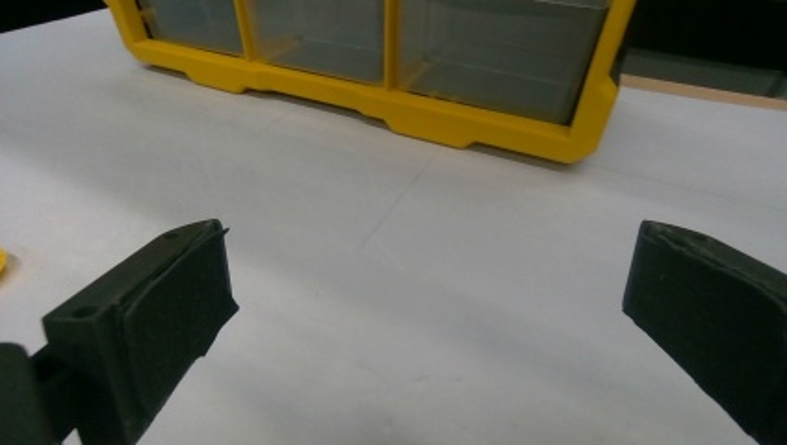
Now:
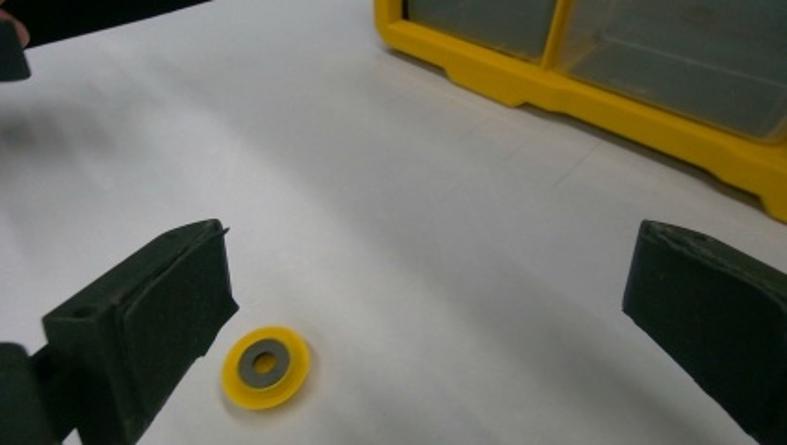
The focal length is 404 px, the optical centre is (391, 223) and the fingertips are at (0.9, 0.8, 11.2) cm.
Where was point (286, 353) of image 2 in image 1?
out of view
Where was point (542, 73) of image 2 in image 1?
[249, 63]
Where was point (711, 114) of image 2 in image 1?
[345, 71]
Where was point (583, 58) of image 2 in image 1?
[284, 51]
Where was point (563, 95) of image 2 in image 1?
[262, 76]
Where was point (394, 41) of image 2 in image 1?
[144, 57]
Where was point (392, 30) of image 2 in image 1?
[140, 47]
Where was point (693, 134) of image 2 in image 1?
[338, 86]
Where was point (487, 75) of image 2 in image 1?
[213, 71]
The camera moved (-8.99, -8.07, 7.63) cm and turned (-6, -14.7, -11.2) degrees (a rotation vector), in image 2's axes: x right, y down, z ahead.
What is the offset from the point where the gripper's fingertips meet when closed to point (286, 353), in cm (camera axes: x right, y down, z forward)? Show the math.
Same point in image 1: out of view, so can't triangulate
Depth ≈ 14.1 cm
Right of the camera = (x − centre x) × depth / focal length = (286 − 391) × 14.1 / 404 = -3.7 cm
Down from the camera = (y − centre y) × depth / focal length = (353 − 223) × 14.1 / 404 = 4.5 cm
From the fingertips = (right, down, depth) − fingertips = (-3.7, 4.5, 14.1) − (0.9, 0.8, 11.2) = (-4.6, 3.7, 2.9) cm
Between the fingers? no
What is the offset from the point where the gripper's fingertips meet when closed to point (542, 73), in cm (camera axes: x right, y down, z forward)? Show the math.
Same point in image 1: (249, 63)
Lens distortion: small
Without the rotation = (249, 63) rotated by (6, 14.7, 11.2) degrees = (391, 6)
Shift in x = 391 − 542 = -151 px
Pixels from centre = 391 − 391 = 0 px
Depth = (focal length × move right − pixels from centre × move ahead) / shift = (404 × (-8.99) − 0 × 7.63) / (-151) = (-3631.96 − 0) / (-151) = -3631.96 / (-151) = 24.1 cm
Right of the camera = (x − centre x) × depth / focal length = (542 − 391) × 24.1 / 404 = 9.0 cm
Down from the camera = (y − centre y) × depth / focal length = (73 − 223) × 24.1 / 404 = -8.9 cm
From the fingertips = (right, down, depth) − fingertips = (9.0, -8.9, 24.1) − (0.9, 0.8, 11.2) = (8.1, -9.7, 12.9) cm
Between the fingers? no
